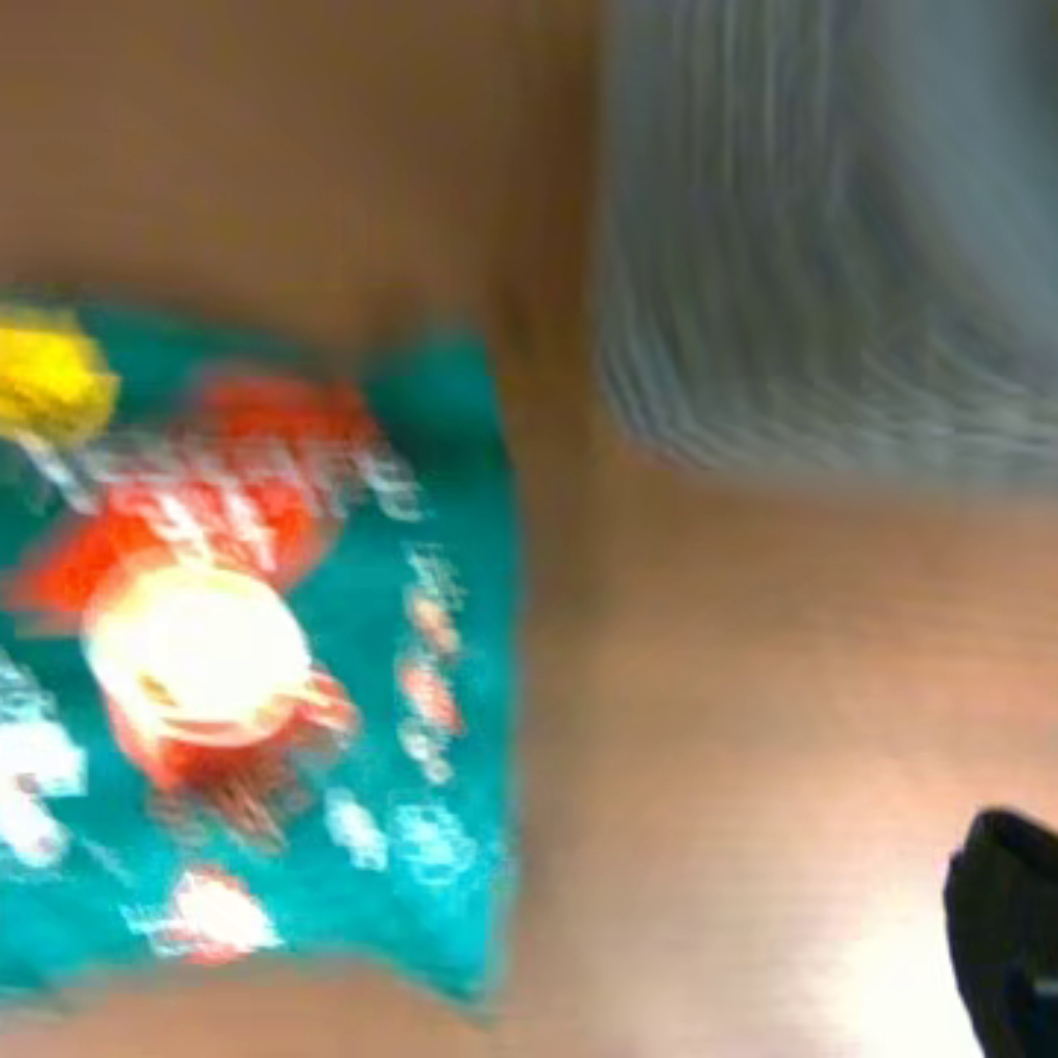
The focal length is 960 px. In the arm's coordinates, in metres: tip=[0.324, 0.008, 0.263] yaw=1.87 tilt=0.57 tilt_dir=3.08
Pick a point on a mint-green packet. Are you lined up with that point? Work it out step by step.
Mint-green packet: at (318, 850)
Where the gripper would land: (334, 682)
Offset right in the picture ≈ -0.005 m
Offset up in the picture ≈ -0.053 m
Picture right, in the arm's axes = (cos(yaw), sin(yaw)) = (cos(1.87), sin(1.87)) = (-0.295, 0.956)
Picture up, in the arm's axes = (-sin(yaw), cos(yaw)) = (-0.956, -0.295)
Move = offset right × picture right + offset up × picture up = -0.005 × (-0.295, 0.956) + (-0.053) × (-0.956, -0.295) = (0.052, 0.011) m
Goal = tip + move = (0.324, 0.008) + (0.052, 0.011) = (0.376, 0.019) m
Length of the move = √(0.052² + 0.011²) = 0.053 m
Lined up (within 0.02 m)? 0.053 ≥ 0.02, so no
